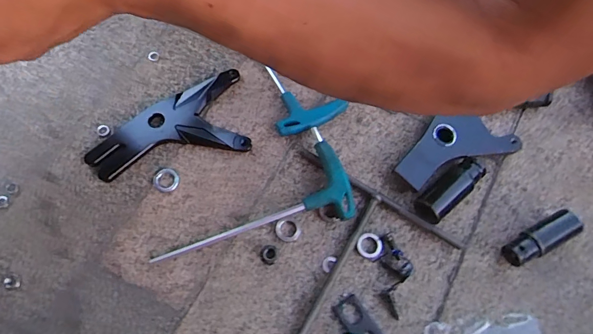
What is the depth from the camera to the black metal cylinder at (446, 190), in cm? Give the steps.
Edges: (420, 217), (478, 162)
Real size parallel to the image plane ≈ 8.0 cm
Size in the image = √((478 - 420)² + (217 - 162)²) = 80 px
Focal length ≈ 380 px
Depth = focal length · real size / size in the image = 380 · 8.0 / 80 = 38.0 cm
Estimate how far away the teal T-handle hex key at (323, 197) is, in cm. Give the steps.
Edges: (149, 262), (317, 127)
Real size parallel to the image plane ≈ 21.0 cm
Size in the image = √((317 - 149)² + (262 - 127)²) = 216 px
Depth = focal length · real size / size in the image = 380 · 21.0 / 216 = 36.9 cm
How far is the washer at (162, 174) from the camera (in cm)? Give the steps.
Edges: (152, 180), (179, 180)
Real size parallel to the image plane ≈ 2.8 cm
Size in the image = 179 - 152 = 27 px
Depth = focal length · real size / size in the image = 380 · 2.8 / 27 = 39.4 cm
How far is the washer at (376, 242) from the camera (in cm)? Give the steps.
Edges: (355, 246), (383, 246)
Real size parallel to the image plane ≈ 2.7 cm
Size in the image = 383 - 355 = 28 px
Depth = focal length · real size / size in the image = 380 · 2.7 / 28 = 36.6 cm
